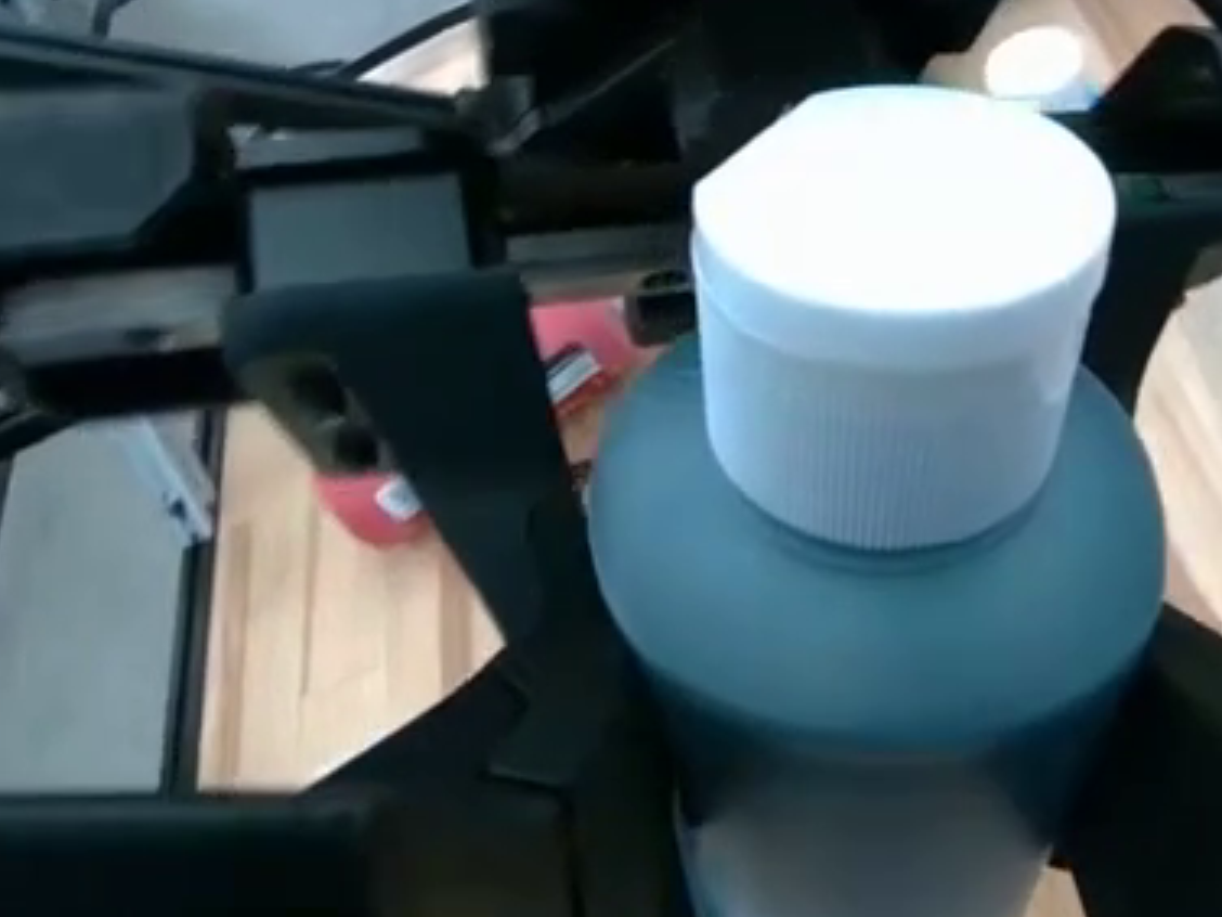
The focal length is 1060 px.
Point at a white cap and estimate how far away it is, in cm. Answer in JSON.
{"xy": [908, 216], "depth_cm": 6.8}
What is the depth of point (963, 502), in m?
0.072
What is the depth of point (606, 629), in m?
0.082
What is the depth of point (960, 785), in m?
0.076
